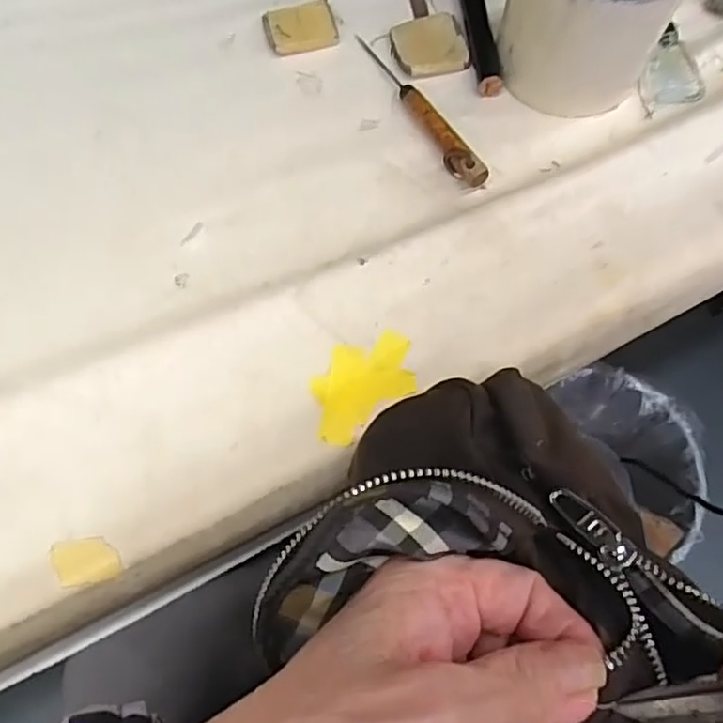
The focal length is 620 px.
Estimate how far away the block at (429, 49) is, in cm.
34.2
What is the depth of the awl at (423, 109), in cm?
32.5
